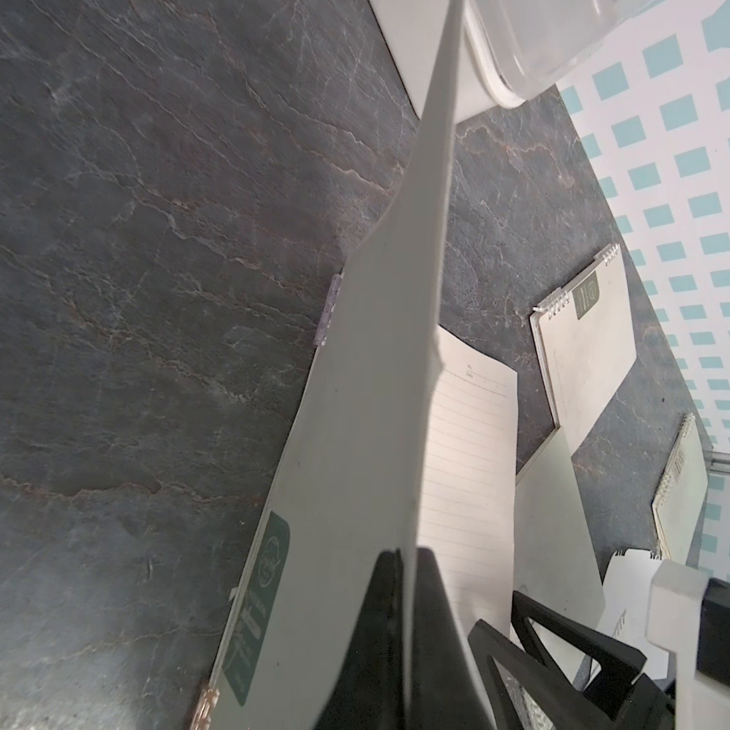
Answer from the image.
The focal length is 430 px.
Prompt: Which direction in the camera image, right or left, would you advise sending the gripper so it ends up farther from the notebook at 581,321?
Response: left

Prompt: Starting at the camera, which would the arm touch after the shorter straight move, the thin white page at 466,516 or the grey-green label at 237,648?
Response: the grey-green label

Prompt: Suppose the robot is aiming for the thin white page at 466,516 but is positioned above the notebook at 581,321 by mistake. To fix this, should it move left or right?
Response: left

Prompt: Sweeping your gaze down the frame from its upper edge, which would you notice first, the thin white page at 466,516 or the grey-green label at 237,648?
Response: the thin white page

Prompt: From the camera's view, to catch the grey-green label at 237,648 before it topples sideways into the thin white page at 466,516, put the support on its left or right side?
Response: right

